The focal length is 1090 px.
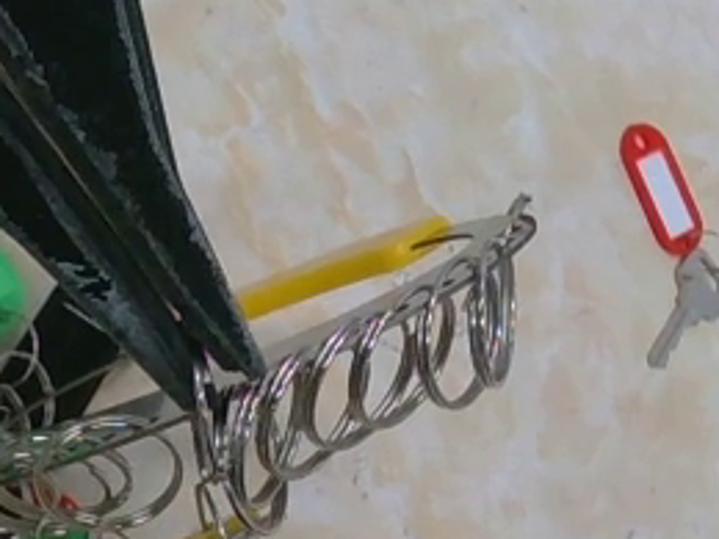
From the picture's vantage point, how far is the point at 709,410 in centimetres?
38.7

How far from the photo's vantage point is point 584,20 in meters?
0.400

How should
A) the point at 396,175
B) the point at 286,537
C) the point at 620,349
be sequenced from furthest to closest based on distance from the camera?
the point at 620,349
the point at 396,175
the point at 286,537

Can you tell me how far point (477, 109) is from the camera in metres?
0.361

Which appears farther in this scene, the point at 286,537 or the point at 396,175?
the point at 396,175

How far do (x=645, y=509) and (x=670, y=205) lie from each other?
0.109 metres

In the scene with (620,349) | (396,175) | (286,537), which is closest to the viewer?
(286,537)

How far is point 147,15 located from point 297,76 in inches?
1.85

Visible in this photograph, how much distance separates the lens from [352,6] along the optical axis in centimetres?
34.3

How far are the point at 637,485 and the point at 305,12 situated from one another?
18.3 centimetres

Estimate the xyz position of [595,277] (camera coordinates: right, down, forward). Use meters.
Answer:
(0.078, 0.004, 0.371)

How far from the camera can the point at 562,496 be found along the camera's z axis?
340 millimetres

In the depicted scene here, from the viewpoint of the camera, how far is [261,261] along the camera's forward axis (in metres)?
0.301

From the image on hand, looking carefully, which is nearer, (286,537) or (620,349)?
(286,537)

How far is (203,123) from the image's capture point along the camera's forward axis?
0.302m

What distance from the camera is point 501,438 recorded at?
0.332 meters

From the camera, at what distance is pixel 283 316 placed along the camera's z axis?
0.972 ft

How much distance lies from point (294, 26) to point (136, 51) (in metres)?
0.221

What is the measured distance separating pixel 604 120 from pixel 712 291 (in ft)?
0.240

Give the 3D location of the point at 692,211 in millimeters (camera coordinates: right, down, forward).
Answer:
(118, -19, 402)

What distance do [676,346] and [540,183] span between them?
7.7 centimetres

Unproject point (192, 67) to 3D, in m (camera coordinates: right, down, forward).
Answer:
(-0.046, -0.054, 0.305)
